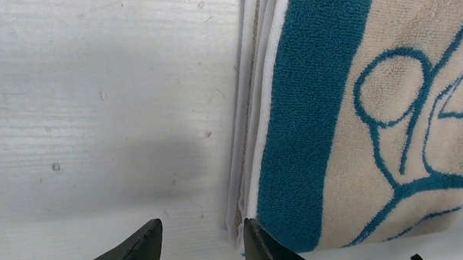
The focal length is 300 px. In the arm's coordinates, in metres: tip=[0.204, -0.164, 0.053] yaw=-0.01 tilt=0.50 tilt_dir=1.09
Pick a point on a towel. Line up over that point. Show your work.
Towel: at (348, 149)
Spot straight below the gripper: (189, 187)
Error right in the image ≈ 0.092 m
Error up in the image ≈ 0.025 m
Image right, in the arm's axes = (cos(yaw), sin(yaw)) = (cos(-0.01), sin(-0.01)) = (1.000, -0.010)
Image up, in the arm's axes = (-sin(yaw), cos(yaw)) = (0.010, 1.000)
Move = error right × image right + error up × image up = 0.092 × (1.000, -0.010) + 0.025 × (0.010, 1.000) = (0.092, 0.024) m
Goal = tip + move = (0.204, -0.164) + (0.092, 0.024) = (0.296, -0.140) m
Distance to move = √(0.092² + 0.024²) = 0.095 m
Lined up before the move (within 0.02 m)? 0.095 ≥ 0.02, so no
